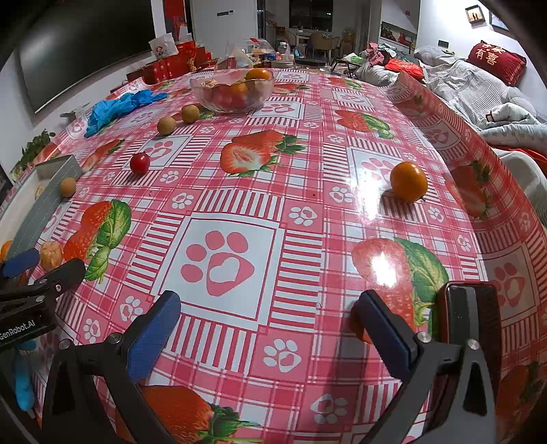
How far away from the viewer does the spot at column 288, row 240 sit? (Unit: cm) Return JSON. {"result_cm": 13.7}
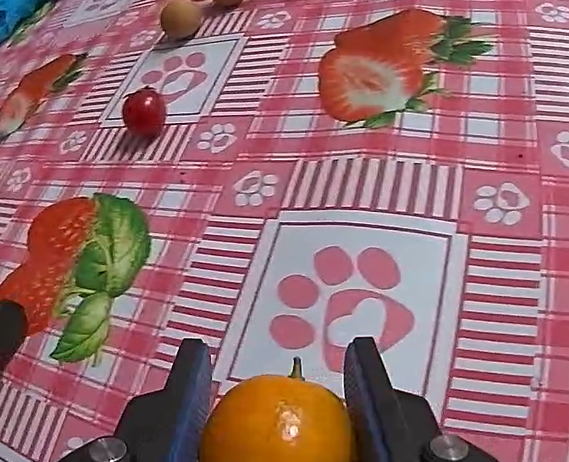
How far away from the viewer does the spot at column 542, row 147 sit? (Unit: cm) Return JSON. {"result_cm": 17.5}
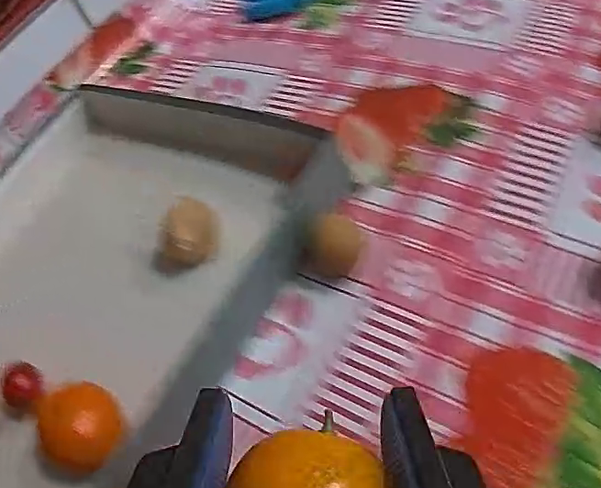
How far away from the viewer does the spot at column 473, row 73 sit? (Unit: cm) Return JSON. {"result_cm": 29.8}
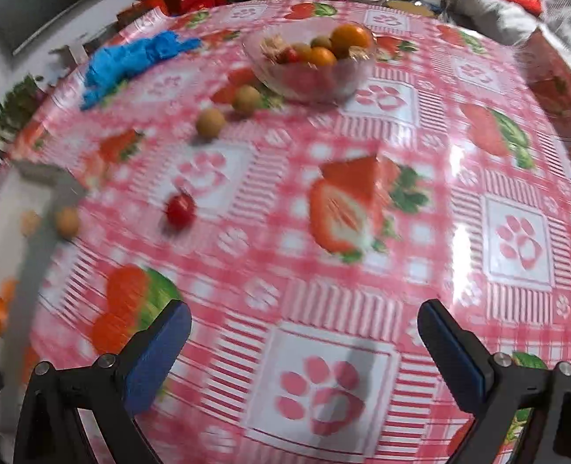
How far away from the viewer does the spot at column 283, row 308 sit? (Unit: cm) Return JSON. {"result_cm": 15.1}
